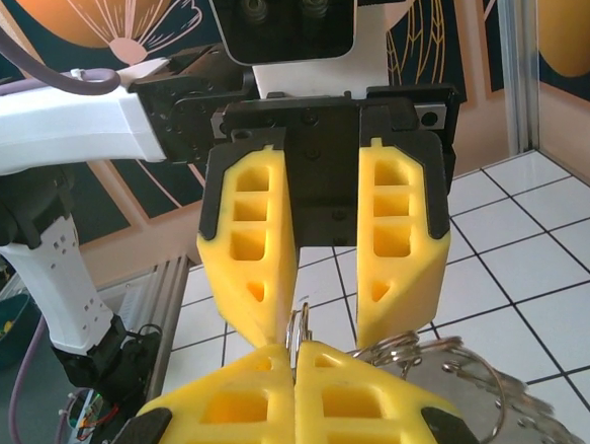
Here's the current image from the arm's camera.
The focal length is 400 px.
The distance between the camera and point (242, 57) comes out to 139 mm.
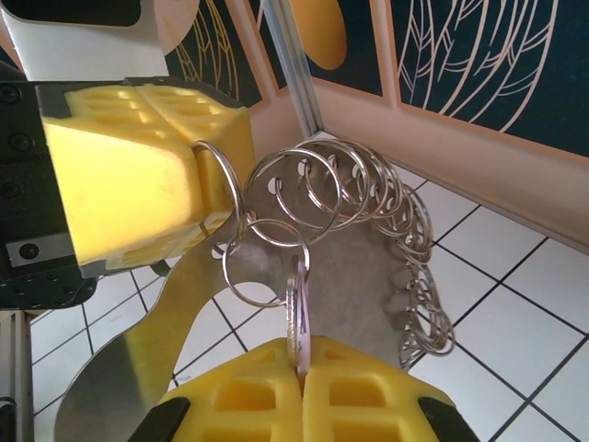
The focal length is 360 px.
The distance between the camera and point (305, 132) comes out to 874 mm.
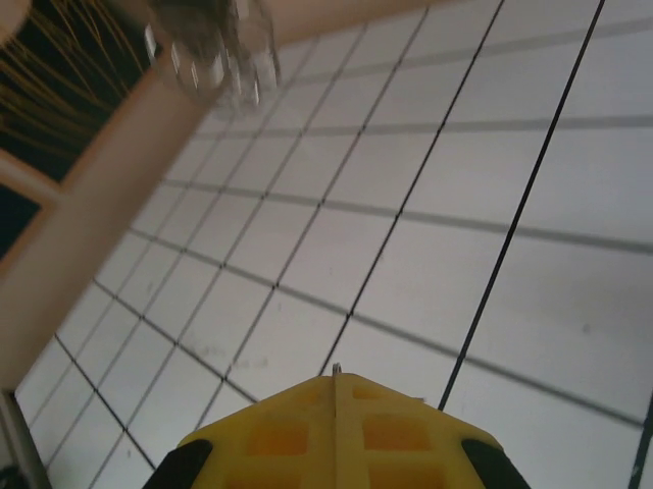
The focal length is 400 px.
The distance between the camera and point (207, 409) comes out to 372 mm.
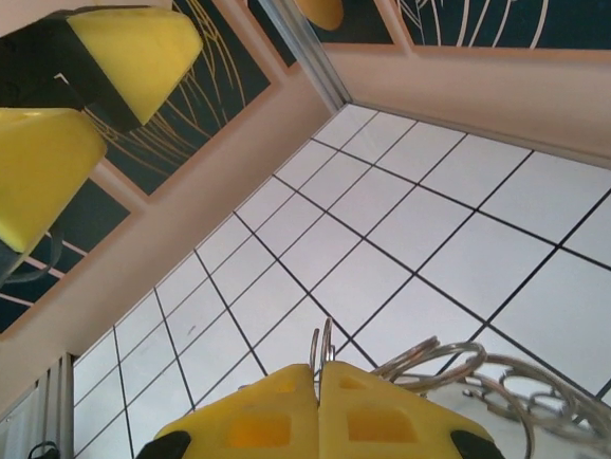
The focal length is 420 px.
The distance between the camera and point (189, 37) comes out to 195 mm.
